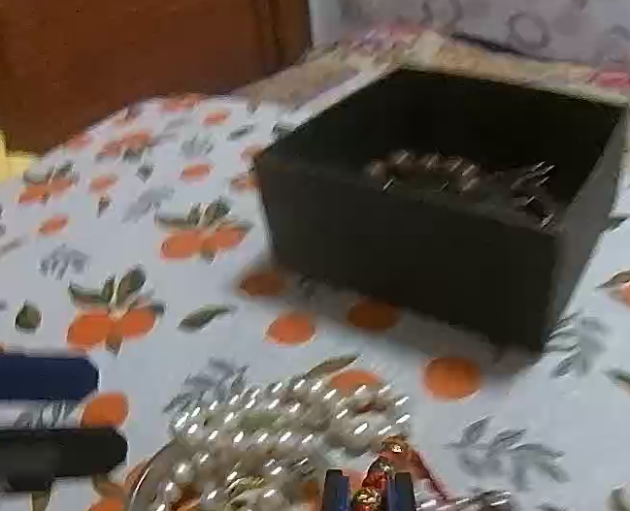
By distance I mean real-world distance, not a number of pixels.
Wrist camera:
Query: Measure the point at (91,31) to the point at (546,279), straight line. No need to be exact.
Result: 1023mm
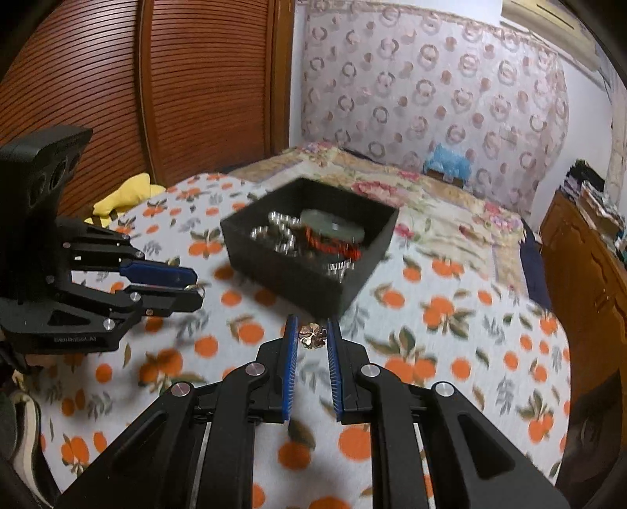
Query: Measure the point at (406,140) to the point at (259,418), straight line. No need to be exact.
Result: 2092mm
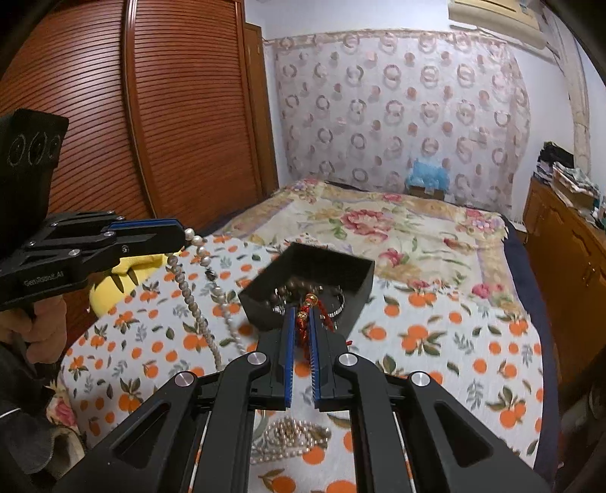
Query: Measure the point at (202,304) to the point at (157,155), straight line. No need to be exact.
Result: 791mm
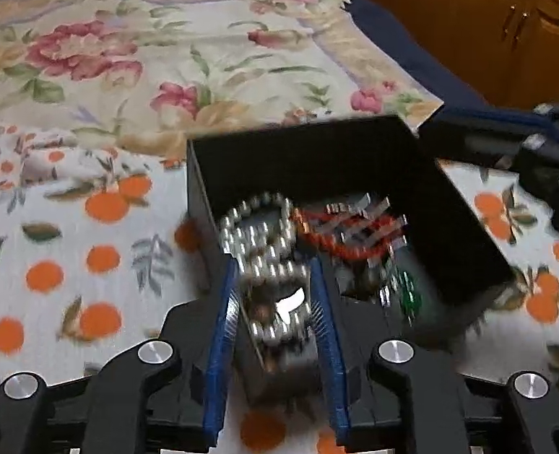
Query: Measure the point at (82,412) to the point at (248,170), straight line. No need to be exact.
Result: 184mm
